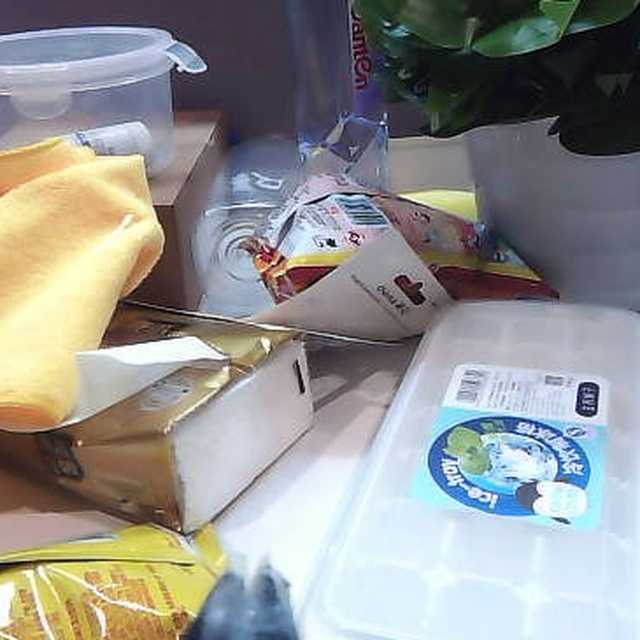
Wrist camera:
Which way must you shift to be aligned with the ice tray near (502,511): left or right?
Right.

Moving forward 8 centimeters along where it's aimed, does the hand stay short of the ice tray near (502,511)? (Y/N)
Y.

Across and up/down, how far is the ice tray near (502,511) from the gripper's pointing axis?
7.5 centimeters right, then 15.0 centimeters down.

